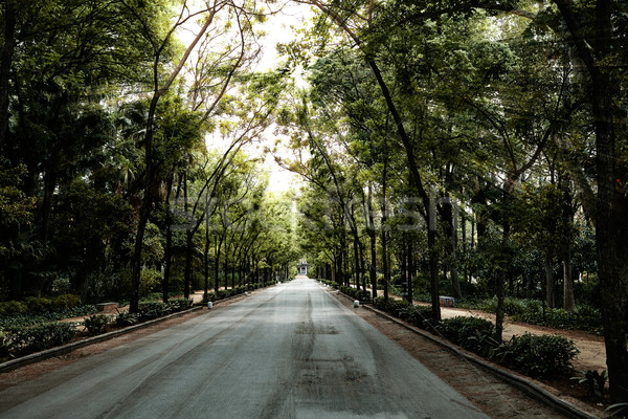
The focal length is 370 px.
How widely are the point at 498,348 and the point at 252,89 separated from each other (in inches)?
599

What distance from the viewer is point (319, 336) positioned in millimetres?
11508

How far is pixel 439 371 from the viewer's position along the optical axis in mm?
7297

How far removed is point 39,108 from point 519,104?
59.8 feet

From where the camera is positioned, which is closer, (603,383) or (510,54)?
(603,383)

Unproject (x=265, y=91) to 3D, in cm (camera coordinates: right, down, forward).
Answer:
(-249, -602, 1912)

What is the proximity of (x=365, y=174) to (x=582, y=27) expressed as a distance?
536 inches

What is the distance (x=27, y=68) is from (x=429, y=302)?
2394 centimetres

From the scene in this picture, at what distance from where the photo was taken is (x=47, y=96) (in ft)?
59.5

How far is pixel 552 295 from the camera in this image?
1717 centimetres

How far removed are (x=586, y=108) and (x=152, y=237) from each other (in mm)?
21255

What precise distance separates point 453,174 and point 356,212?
36.8 ft

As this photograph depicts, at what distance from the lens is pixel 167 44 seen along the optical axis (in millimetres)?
13773

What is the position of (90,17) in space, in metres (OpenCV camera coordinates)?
(-6.98, -6.00, 11.69)

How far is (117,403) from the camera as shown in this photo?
528cm

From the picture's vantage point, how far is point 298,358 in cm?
827

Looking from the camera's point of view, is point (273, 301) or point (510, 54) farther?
point (273, 301)

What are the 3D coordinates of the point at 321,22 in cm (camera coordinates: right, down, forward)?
(20, -464, 929)

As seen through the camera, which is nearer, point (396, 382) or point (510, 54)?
point (396, 382)

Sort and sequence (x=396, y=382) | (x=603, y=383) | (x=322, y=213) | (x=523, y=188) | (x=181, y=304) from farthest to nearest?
(x=322, y=213) > (x=181, y=304) > (x=523, y=188) > (x=396, y=382) > (x=603, y=383)

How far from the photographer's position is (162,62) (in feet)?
49.1

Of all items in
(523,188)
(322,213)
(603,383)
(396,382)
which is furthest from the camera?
(322,213)

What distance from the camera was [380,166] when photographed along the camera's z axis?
17625 mm
